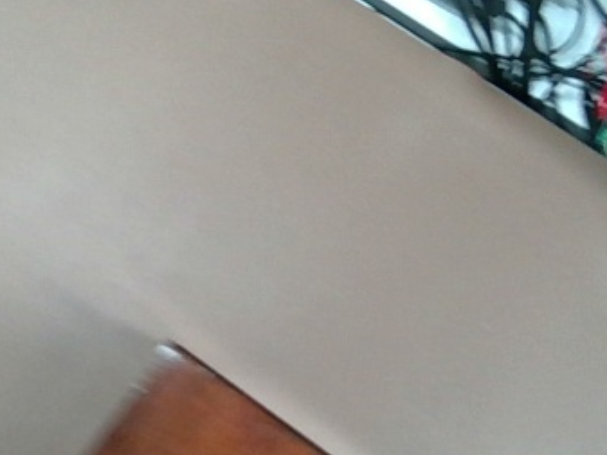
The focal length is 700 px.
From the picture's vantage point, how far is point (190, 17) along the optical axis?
656 mm

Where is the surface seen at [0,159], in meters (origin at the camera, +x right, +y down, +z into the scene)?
(-0.272, -0.062, 0.611)

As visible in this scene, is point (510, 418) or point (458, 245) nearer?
point (510, 418)

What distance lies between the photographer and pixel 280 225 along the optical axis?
606mm

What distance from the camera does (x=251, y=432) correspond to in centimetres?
35.4

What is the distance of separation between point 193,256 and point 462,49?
307 mm

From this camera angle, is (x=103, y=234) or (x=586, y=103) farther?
(x=586, y=103)

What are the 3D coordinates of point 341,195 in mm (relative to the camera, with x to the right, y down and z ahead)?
(32, -27, 616)

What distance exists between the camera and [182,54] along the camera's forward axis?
2.118ft

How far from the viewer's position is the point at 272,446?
0.353m

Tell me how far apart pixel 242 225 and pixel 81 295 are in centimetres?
15.0

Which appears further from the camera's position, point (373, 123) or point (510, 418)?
point (373, 123)

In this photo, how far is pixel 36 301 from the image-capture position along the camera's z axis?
1.897 ft

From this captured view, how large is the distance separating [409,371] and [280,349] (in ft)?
0.355

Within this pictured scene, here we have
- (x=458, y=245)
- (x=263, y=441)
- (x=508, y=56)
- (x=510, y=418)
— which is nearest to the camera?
(x=263, y=441)

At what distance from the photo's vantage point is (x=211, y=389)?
0.359m

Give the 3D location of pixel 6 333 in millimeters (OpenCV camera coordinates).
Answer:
(-253, 90, 569)

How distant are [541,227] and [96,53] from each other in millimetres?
426

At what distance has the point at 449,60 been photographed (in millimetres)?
656

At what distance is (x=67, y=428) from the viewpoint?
55.1 cm

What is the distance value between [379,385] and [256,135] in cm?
24.2

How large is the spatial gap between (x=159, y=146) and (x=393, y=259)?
0.228 meters

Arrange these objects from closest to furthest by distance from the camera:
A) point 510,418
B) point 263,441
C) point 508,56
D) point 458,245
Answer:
1. point 263,441
2. point 510,418
3. point 458,245
4. point 508,56
